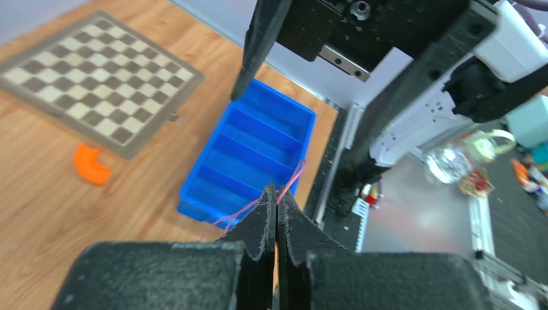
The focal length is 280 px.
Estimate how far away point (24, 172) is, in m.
0.46
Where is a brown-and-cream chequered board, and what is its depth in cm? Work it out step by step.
Pixel: (96, 78)
Edges: (39, 42), (171, 119)
Apparent size = sqrt((171 - 39)**2 + (119 - 42)**2) = 153 px
Actual size ~ 29.7 cm
Depth = focal length * actual size / apparent size = 280 * 29.7 / 153 = 54.4 cm
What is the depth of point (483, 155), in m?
0.80
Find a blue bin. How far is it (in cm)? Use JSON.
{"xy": [258, 142], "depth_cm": 69.2}
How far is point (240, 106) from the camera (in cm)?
71.1
